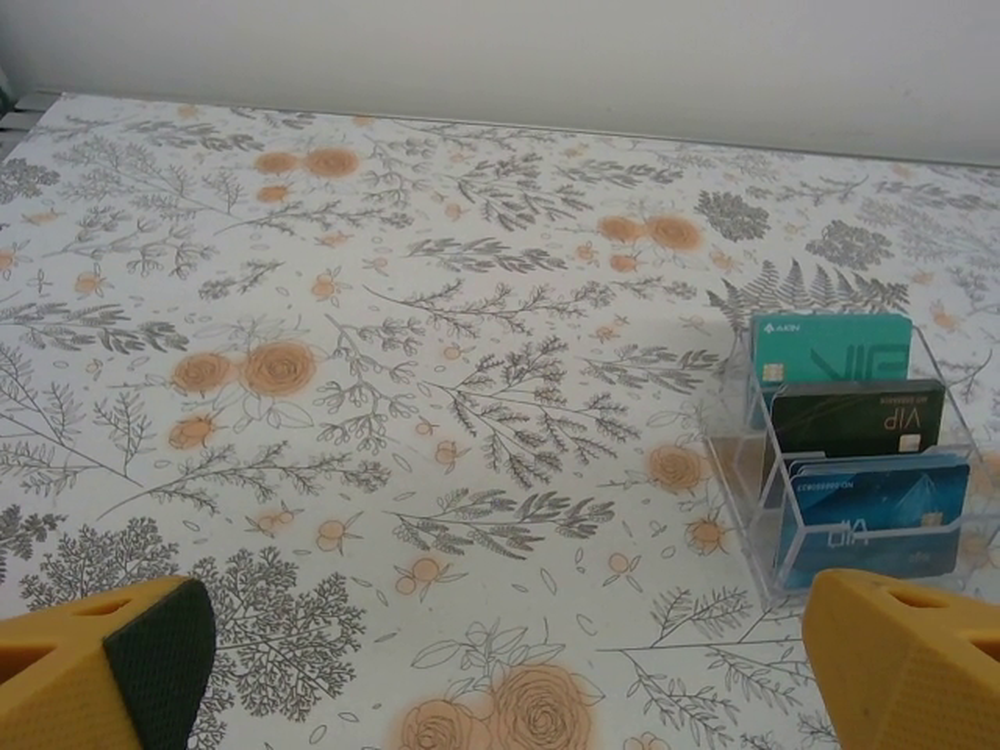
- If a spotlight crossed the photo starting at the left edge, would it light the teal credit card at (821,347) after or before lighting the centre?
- After
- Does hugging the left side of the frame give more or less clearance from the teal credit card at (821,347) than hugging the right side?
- More
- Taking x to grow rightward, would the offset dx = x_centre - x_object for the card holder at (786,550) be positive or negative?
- Negative
